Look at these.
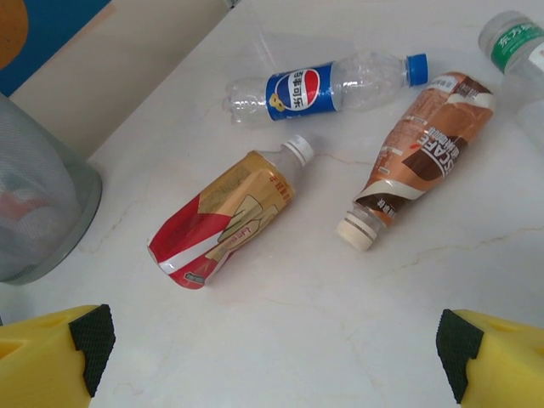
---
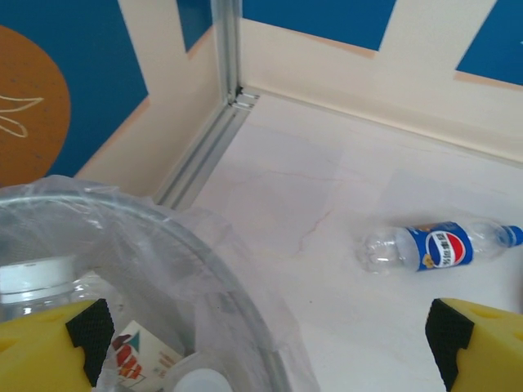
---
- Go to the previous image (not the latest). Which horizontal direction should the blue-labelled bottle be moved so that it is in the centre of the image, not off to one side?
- Left
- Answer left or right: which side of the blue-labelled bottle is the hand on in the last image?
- Left
